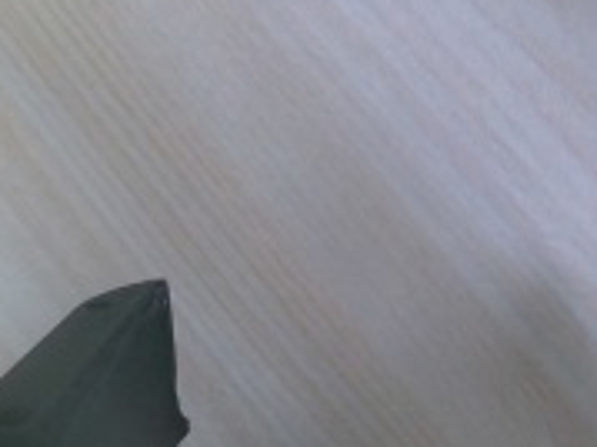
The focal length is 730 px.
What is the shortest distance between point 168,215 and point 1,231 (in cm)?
3.4

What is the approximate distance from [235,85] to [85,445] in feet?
0.29

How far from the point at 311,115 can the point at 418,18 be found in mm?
28

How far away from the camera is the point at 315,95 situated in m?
0.14

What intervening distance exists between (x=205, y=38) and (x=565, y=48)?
2.75 inches

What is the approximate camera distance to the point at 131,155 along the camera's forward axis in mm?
148

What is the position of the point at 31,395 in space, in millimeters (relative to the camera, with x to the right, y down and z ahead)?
(-26, 17, 72)

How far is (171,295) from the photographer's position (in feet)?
0.48

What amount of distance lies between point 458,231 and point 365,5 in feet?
0.16

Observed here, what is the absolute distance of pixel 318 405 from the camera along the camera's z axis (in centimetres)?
14.4

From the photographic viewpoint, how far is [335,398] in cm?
14.3

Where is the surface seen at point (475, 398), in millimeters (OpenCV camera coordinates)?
(35, 35, 140)

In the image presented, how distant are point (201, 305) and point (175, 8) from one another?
0.06m

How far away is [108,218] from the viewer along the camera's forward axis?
14.9 centimetres

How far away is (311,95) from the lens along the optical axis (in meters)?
0.14

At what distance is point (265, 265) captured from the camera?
145 millimetres

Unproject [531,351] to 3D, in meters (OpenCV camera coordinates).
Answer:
(0.046, 0.025, 0.139)

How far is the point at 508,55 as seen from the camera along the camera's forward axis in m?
0.14
